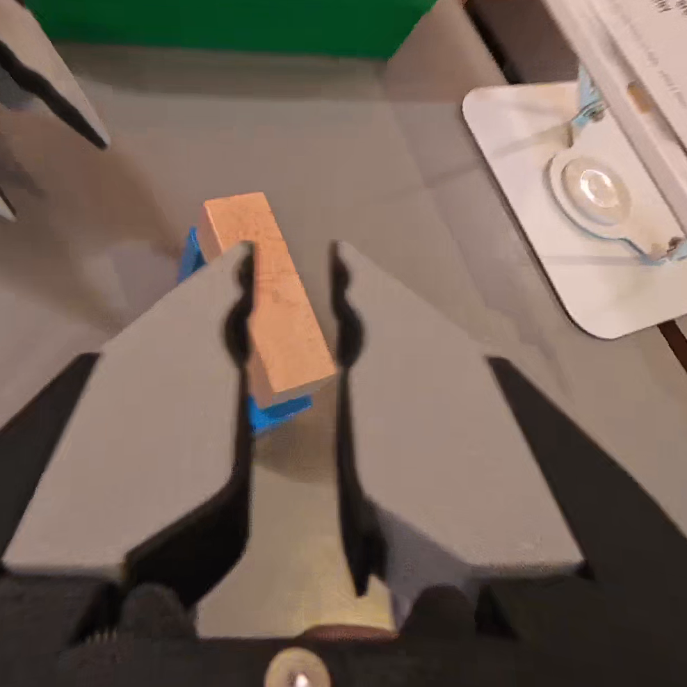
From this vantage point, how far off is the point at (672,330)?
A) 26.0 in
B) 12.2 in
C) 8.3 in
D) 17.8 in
D
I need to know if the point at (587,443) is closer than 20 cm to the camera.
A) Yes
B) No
A
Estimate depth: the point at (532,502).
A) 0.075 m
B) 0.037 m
A
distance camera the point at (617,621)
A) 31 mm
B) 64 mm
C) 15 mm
B
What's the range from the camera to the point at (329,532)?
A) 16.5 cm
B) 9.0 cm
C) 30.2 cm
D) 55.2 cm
C
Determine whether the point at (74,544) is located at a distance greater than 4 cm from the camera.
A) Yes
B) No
A
